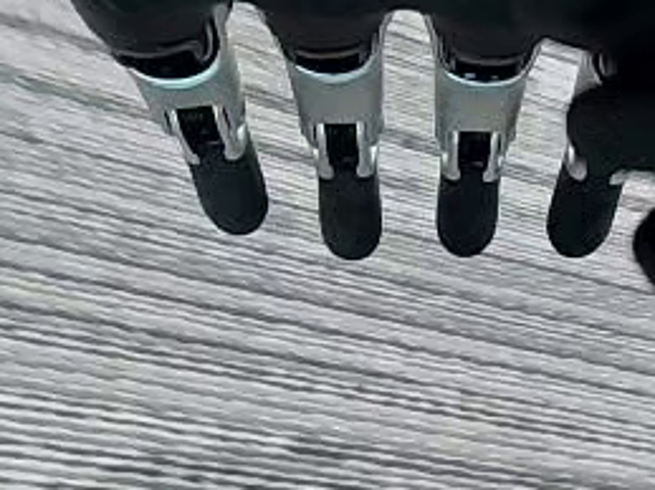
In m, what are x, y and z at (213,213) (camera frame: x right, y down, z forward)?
(-0.024, -0.006, 0.175)

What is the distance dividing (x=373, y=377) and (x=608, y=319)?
12.9 centimetres

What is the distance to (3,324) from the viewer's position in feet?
0.889

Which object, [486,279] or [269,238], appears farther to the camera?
[486,279]

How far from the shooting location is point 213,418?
270mm

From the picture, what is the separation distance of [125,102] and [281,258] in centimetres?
9.5

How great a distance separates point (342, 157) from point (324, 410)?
142 millimetres

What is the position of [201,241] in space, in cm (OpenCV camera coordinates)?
(-4.9, 0.0, 31.9)

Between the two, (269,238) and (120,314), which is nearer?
(120,314)

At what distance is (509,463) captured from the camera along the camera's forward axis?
0.293 meters

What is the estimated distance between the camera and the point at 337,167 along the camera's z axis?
168 mm

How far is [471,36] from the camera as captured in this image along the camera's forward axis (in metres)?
0.132

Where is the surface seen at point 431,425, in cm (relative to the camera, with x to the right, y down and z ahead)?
(3.9, 6.8, 29.3)

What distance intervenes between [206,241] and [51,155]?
0.065 meters

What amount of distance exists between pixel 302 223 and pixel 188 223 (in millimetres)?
48

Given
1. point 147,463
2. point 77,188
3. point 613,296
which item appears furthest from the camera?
point 613,296

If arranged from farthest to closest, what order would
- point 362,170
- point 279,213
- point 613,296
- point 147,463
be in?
point 613,296, point 279,213, point 147,463, point 362,170

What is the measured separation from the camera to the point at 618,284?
0.376m

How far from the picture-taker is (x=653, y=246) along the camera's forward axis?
6.9cm

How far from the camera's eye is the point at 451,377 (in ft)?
1.023

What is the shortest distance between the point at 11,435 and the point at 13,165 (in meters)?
0.113

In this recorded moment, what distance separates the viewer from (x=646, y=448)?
0.316 meters
